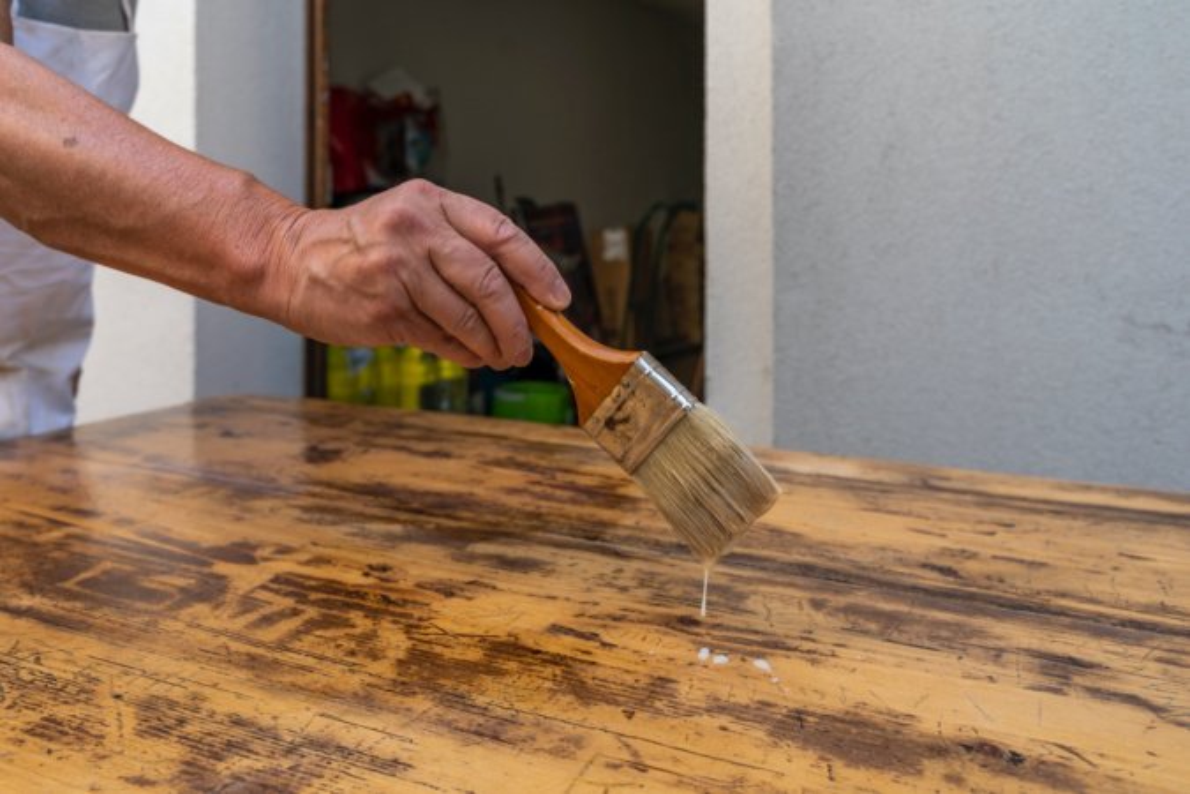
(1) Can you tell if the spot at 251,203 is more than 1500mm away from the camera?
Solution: No.
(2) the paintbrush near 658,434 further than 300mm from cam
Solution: Yes.
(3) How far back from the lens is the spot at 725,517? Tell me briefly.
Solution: About 766mm from the camera.
